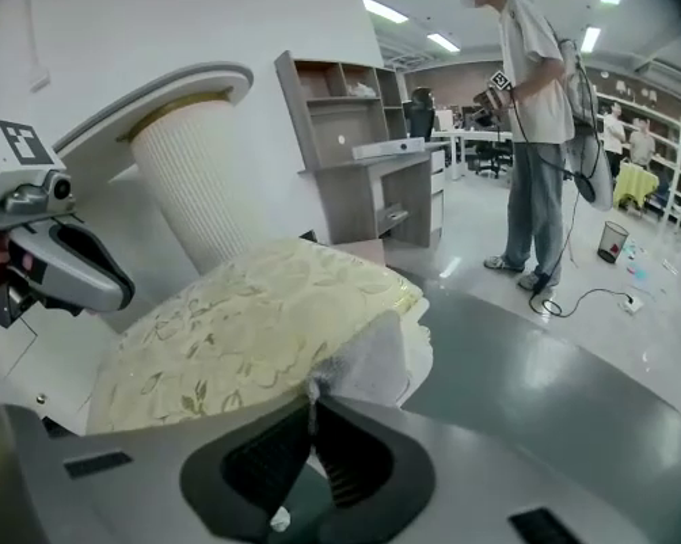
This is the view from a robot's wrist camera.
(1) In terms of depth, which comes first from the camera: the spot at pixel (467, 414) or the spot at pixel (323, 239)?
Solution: the spot at pixel (467, 414)
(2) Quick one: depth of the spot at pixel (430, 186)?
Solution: 1.29 m
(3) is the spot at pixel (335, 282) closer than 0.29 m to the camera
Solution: yes
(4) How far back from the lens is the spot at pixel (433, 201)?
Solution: 1.38 m
